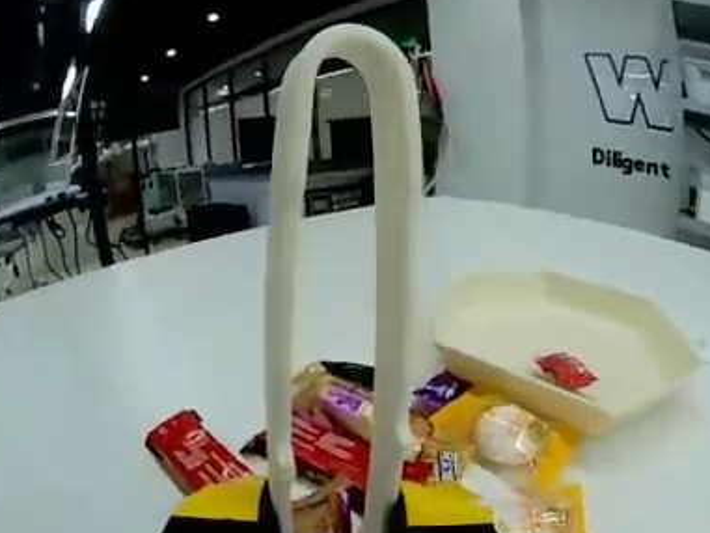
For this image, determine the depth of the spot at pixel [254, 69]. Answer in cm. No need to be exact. about 466 centimeters
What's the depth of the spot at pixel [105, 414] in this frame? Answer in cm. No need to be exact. about 20 centimeters
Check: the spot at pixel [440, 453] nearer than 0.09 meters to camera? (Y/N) N
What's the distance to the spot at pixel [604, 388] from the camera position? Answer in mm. about 213 millimeters
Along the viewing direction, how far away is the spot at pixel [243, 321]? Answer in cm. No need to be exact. about 34 centimeters
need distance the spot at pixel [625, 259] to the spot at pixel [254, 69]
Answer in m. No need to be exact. about 5.20 meters
